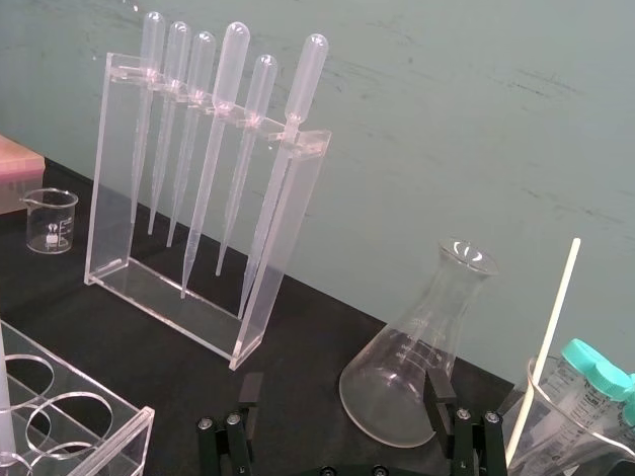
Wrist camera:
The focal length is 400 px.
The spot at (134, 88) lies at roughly 28 cm from the camera.
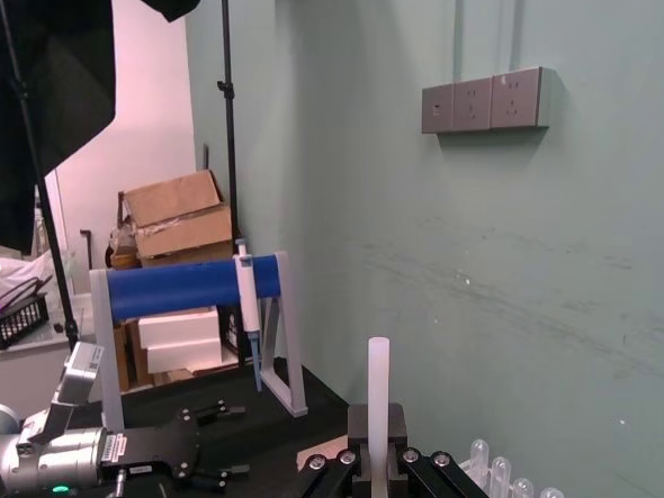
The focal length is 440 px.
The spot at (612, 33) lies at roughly 60 cm from the camera.
